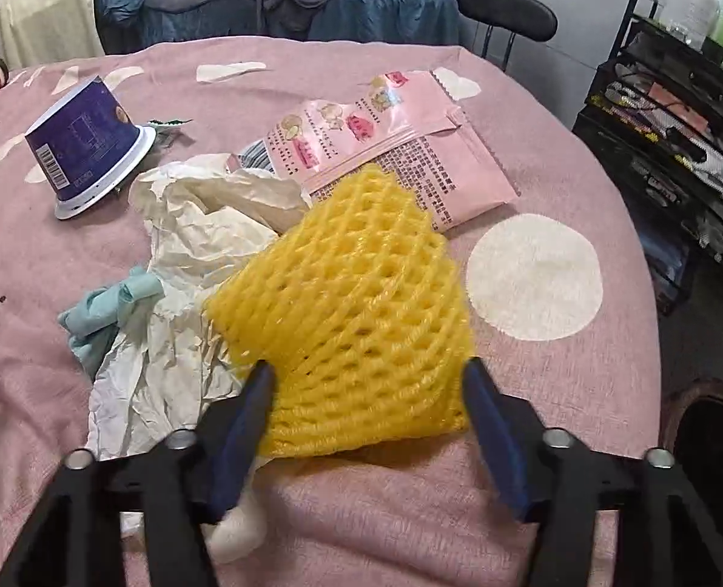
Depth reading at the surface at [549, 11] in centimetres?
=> 71.9 cm.
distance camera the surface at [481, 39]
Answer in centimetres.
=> 94.5 cm.
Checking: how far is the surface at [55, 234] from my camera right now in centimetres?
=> 17.7 cm.
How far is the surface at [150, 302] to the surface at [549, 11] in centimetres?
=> 115.2 cm.
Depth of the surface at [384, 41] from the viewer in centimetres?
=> 76.5 cm.
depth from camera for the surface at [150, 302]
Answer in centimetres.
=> 14.0 cm.
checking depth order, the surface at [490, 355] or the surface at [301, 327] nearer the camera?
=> The surface at [301, 327].
